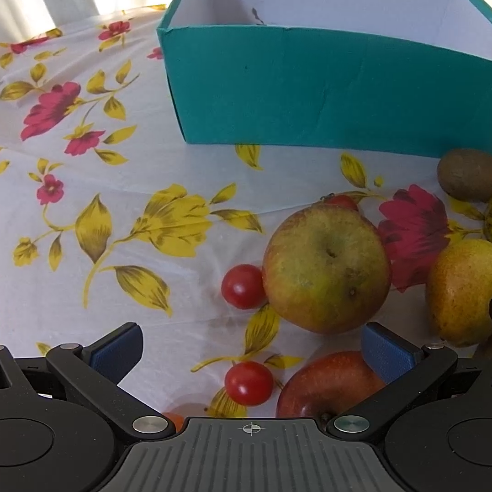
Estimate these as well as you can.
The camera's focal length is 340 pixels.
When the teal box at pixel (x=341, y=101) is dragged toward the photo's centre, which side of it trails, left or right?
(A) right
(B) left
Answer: (A)
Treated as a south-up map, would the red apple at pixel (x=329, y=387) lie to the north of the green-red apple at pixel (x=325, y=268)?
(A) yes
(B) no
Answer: (A)
